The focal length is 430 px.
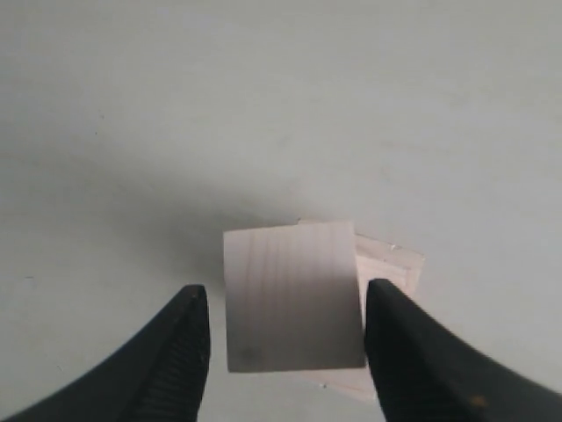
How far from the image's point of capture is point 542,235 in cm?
32.2

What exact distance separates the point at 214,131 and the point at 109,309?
17.3cm

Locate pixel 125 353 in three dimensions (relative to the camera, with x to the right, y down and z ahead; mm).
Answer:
(-29, 30, 83)

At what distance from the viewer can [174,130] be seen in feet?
1.24

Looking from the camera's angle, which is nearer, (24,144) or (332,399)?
(332,399)

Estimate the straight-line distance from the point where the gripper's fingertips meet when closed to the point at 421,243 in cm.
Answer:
23.9

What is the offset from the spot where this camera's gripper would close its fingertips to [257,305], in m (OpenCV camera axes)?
(-0.008, -0.002, 0.002)

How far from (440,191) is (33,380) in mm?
366

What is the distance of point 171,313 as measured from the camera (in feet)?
0.32

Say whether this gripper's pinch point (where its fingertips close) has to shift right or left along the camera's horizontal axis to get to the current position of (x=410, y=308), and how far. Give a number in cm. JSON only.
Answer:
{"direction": "right", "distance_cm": 2.8}

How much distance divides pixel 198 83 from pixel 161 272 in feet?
0.55

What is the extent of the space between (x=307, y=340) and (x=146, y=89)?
1.075ft

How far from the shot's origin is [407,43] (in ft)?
1.18

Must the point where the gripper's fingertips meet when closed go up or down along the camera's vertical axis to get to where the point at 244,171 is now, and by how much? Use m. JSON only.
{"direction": "up", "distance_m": 0.052}

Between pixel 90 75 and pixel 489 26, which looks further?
pixel 90 75

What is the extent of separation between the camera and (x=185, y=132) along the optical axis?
0.38m

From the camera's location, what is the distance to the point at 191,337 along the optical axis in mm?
101

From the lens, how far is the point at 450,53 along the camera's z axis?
35.4 centimetres

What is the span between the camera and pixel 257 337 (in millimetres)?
121

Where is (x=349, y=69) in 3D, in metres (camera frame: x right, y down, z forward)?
(0.058, -0.105, 0.364)

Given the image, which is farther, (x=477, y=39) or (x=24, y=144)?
(x=24, y=144)

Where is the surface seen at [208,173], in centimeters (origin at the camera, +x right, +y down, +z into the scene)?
(-6.1, -1.7, 36.8)

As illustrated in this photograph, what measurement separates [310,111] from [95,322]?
0.823ft

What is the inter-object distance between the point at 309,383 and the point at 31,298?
0.806 ft

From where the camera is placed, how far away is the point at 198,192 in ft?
1.20
